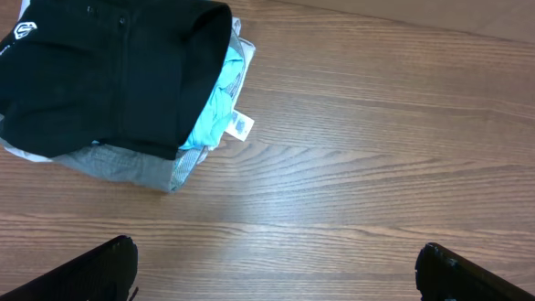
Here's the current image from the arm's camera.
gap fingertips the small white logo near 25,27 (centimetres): 36.8
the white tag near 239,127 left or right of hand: left
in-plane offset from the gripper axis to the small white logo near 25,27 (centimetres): left by 26.1, up by 5.0
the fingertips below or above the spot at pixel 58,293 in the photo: above
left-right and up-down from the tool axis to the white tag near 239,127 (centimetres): left by 6.1, down by 10.3
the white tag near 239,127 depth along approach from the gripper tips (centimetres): 35.8
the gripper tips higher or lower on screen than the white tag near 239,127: lower
